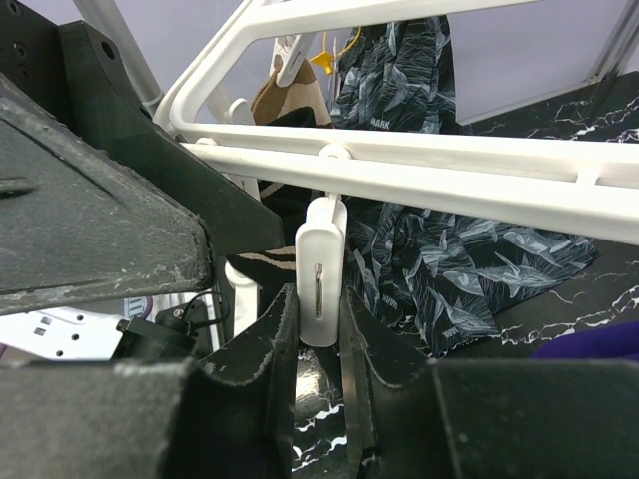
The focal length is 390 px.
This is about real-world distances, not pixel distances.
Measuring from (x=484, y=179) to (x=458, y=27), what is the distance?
529mm

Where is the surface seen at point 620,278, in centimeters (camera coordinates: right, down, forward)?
(36.6, 4.3, 47.7)

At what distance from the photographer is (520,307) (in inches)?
18.80

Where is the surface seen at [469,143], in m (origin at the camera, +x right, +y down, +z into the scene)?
(0.037, -0.025, 0.098)

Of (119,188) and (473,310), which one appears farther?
(473,310)

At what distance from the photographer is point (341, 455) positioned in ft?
1.411

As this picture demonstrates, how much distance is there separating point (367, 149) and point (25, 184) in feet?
0.279

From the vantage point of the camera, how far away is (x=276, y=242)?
0.135m

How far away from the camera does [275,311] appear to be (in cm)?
11.2

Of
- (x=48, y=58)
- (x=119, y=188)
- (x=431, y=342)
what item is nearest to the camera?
(x=119, y=188)

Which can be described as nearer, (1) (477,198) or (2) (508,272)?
(1) (477,198)

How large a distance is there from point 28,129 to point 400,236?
0.438 metres

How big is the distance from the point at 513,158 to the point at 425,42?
0.318m

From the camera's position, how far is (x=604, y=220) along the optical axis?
0.261 feet

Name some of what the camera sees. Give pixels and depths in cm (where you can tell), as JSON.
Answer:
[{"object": "hanger bar", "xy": [449, 184]}, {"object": "dark striped fabric", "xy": [254, 263]}, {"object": "brown cuff", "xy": [289, 94]}, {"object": "white clip", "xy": [321, 269], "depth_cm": 12.5}]

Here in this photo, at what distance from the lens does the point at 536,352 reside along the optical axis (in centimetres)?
42.0

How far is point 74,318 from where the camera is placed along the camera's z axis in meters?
0.365

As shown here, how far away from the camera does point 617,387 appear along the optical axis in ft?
0.106
